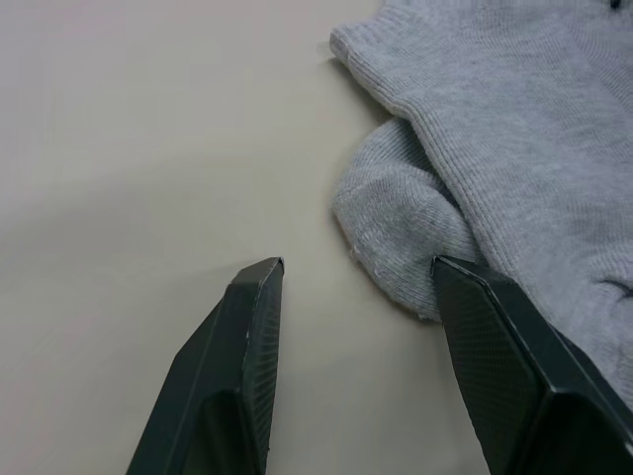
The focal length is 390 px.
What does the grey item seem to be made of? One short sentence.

It seems to be made of soft knitted fabric.

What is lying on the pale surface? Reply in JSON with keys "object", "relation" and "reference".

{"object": "grey knitted item", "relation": "on", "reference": "pale surface"}

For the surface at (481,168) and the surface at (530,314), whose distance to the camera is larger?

surface at (481,168)

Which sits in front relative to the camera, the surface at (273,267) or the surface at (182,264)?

surface at (273,267)

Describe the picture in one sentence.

Two dark gripper fingers reach in from the bottom over a plain, pale surface, with a folded grey knitted item lying at the right.

